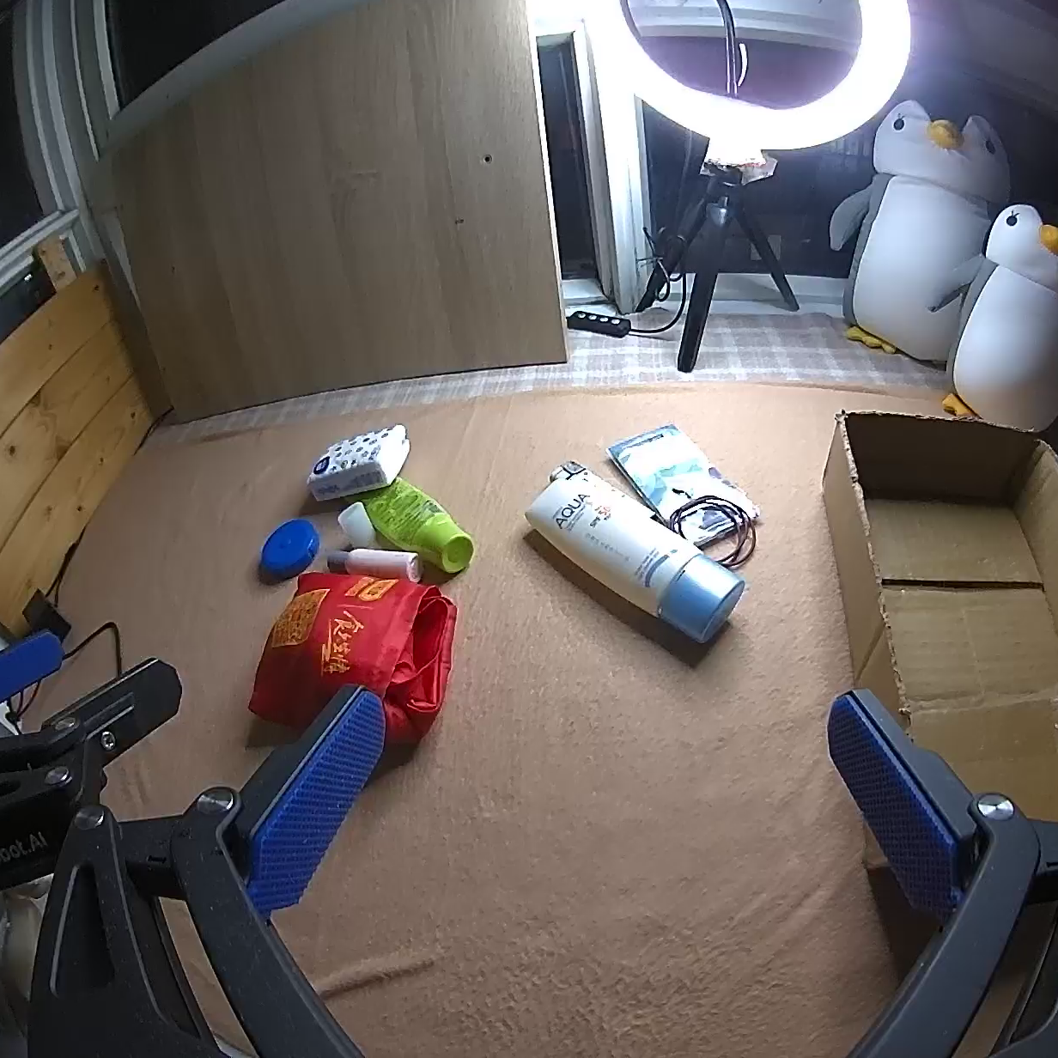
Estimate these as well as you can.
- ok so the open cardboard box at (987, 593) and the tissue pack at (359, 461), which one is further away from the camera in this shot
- Comparing how far the open cardboard box at (987, 593) and the tissue pack at (359, 461) are from the camera, the farther is the tissue pack.
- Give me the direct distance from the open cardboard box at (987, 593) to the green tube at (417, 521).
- Straight-line distance, the open cardboard box at (987, 593) to the green tube at (417, 521): 38.1 cm.
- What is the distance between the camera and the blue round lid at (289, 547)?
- The distance between the lens and the blue round lid at (289, 547) is 35.1 cm.
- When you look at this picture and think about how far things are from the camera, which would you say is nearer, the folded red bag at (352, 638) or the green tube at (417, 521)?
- For the folded red bag at (352, 638) versus the green tube at (417, 521), closer to the camera is the folded red bag.
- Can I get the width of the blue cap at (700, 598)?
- To grasp the blue cap at (700, 598), the gripper must open about 3.5 cm.
